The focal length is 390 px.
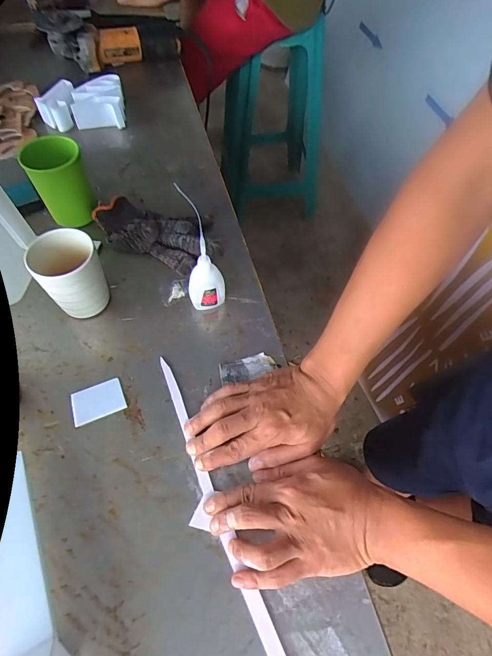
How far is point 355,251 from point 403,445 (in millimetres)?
1097

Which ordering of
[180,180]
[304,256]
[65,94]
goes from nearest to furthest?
1. [180,180]
2. [65,94]
3. [304,256]

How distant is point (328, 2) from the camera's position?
1.15 meters

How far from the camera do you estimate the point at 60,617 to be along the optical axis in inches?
12.91

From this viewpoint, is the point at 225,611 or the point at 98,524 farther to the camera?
the point at 98,524

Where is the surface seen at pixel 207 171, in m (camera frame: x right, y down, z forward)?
(-0.065, -0.266, 0.658)

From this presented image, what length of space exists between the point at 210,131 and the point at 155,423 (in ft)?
7.44

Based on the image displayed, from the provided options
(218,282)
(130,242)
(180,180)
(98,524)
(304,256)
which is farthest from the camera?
(304,256)

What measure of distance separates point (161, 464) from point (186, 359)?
0.403ft

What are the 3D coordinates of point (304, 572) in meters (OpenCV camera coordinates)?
(0.050, 0.208, 0.329)

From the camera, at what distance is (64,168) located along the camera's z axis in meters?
0.50

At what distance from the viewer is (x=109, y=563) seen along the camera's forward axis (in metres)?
0.35

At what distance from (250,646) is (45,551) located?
0.20 meters

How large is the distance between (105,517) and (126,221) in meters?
0.39

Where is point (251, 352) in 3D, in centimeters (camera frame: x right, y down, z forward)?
(0.7, 3.0, 46.4)

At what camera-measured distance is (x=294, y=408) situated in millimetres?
387

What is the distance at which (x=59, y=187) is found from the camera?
0.52m

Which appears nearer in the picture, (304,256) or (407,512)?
(407,512)

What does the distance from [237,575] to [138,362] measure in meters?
0.24

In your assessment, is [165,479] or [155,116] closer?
[165,479]

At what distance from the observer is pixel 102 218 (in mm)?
564

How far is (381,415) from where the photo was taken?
3.842 ft

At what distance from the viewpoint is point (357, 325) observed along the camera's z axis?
0.37 m
